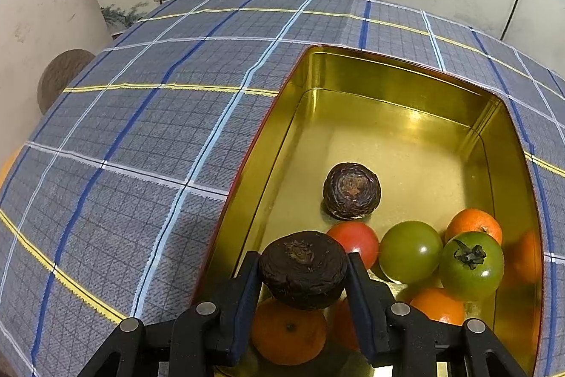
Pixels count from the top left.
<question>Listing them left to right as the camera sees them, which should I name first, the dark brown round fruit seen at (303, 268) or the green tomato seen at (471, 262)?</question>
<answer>The dark brown round fruit.</answer>
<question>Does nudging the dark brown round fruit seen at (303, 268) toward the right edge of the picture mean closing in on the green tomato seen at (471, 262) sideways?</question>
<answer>Yes.</answer>
